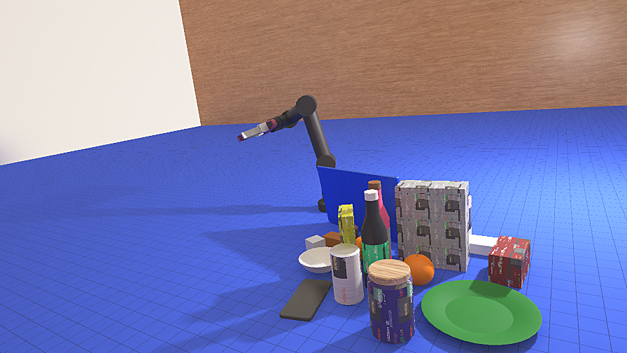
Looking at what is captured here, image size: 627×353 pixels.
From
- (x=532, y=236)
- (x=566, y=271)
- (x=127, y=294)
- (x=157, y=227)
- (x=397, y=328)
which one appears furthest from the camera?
(x=157, y=227)

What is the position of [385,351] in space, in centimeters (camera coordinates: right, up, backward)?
(12.8, -31.4, -68.3)

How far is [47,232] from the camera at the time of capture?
5.176 ft

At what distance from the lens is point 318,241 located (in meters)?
1.085

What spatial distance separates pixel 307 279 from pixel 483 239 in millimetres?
479

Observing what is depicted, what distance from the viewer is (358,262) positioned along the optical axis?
0.818 metres

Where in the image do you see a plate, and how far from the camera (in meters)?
(481, 312), 0.754 meters

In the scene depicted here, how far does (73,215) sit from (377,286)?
5.433 feet

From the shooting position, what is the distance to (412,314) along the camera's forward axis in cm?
69.8

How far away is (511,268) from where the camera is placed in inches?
32.49

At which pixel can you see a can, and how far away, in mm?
(346, 274), 810 mm

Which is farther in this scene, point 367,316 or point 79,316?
point 79,316

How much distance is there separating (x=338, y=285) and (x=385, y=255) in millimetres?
127

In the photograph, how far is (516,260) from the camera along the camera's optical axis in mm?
814

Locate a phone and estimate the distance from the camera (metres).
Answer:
(306, 300), 0.859 metres

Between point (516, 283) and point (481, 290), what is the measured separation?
81mm

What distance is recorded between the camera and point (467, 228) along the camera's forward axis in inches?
36.60

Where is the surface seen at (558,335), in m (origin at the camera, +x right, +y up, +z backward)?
(0.435, -0.281, -0.677)

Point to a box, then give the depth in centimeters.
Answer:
[509, 261], 82.3 centimeters

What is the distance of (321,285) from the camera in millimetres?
913

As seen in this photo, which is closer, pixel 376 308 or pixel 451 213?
pixel 376 308
